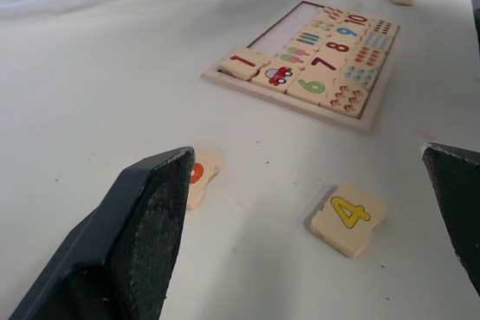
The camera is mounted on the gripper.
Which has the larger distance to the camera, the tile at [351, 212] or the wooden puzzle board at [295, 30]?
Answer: The wooden puzzle board
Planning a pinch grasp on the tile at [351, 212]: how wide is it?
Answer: About 2.6 cm
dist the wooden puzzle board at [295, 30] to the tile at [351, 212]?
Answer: About 21.6 cm
